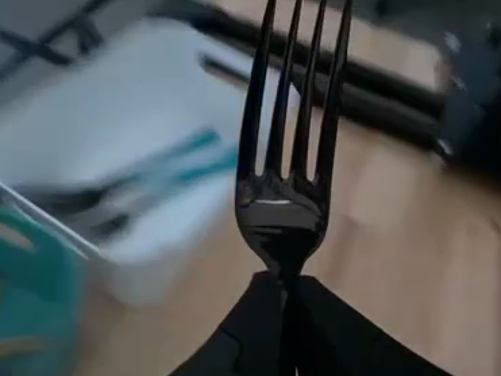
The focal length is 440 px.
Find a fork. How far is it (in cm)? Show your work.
Position in the image: (281, 204)
Edge pixels: (235, 216), (326, 226)
Size in the image = √((326 − 235)² + (226 − 216)²) = 92 px
True size ≈ 2.2 cm
Depth = focal length × true size / size in the image = 440 × 2.2 / 92 = 10.5 cm
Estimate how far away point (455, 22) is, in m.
2.296
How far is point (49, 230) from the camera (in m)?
0.230
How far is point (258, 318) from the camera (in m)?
0.080
